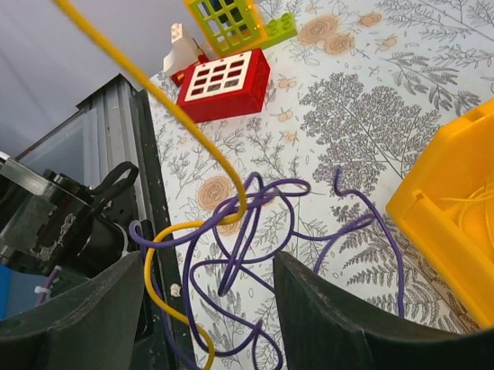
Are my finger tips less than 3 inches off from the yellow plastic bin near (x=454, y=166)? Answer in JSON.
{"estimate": false}
